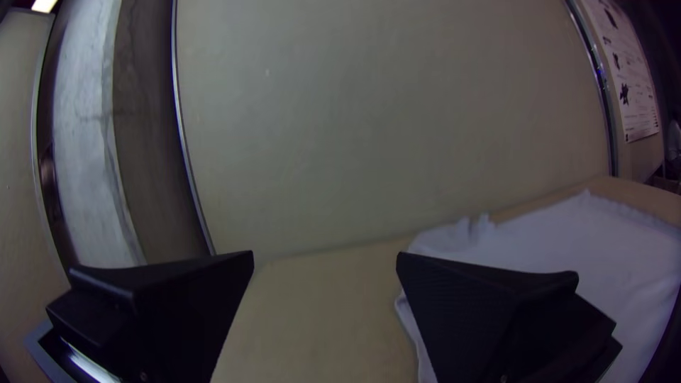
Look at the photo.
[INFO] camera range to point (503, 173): 21 inches
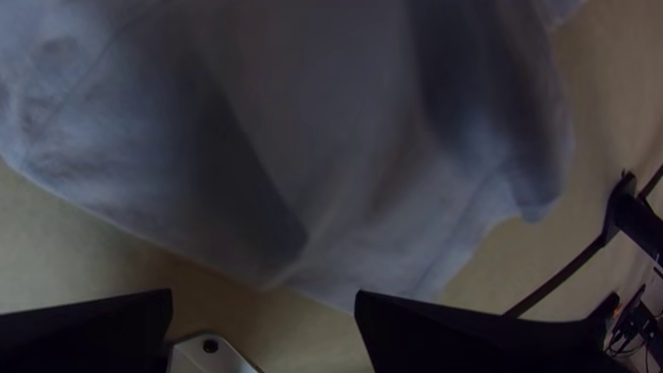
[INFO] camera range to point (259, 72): 4 inches
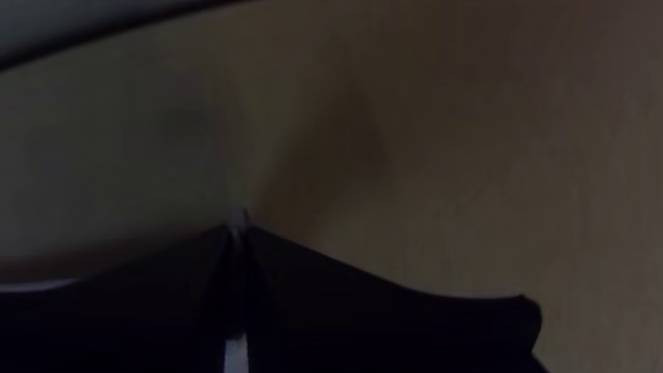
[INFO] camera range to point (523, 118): 6 inches
